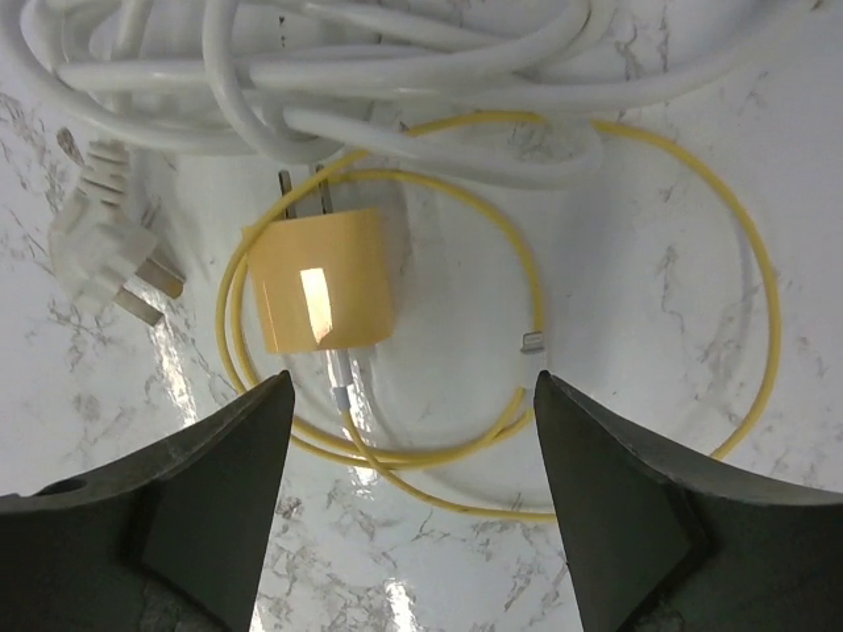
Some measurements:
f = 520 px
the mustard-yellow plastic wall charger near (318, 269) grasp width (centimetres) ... 4.2
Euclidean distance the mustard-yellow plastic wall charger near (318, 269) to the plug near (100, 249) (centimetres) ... 7.3
